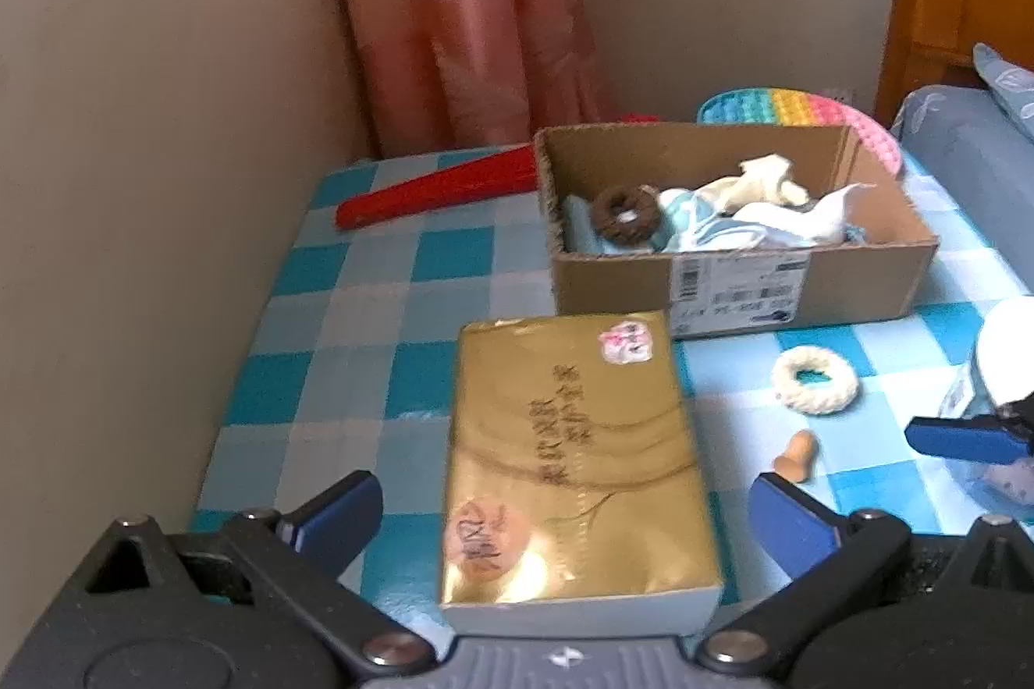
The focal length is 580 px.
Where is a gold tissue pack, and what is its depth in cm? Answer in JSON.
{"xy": [578, 518], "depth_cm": 19.3}
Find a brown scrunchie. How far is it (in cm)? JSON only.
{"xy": [626, 215], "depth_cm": 34.8}
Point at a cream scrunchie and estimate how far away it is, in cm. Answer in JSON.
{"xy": [812, 399], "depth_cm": 28.1}
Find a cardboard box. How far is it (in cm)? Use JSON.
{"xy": [855, 282], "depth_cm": 30.4}
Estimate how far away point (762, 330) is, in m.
0.329
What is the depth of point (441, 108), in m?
0.605
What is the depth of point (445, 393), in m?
0.315
